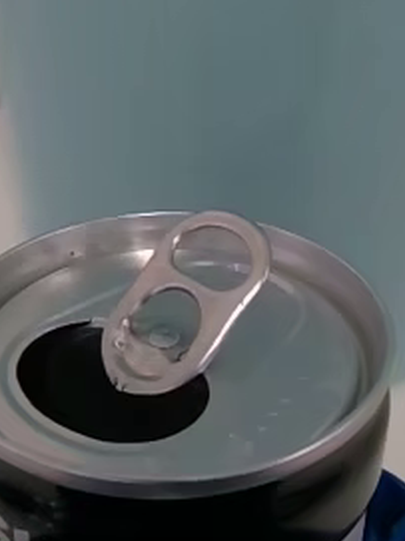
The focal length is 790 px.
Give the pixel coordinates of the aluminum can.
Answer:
(168, 458)

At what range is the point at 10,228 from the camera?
258 mm

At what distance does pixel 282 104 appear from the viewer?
0.143 meters

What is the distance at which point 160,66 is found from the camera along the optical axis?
0.478 ft

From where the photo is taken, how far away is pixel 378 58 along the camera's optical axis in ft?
0.447

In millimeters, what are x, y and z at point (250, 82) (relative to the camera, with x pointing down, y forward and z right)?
(-34, 141, 9)

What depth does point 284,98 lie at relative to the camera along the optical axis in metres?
0.142

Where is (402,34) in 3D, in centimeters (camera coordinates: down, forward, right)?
(-4.1, 13.3, 3.4)

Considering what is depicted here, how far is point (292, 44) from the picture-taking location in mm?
134

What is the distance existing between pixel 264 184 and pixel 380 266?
0.038 meters

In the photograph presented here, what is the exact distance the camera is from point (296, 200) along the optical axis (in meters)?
0.159

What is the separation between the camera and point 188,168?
0.159 metres

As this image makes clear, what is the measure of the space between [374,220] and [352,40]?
4.5cm
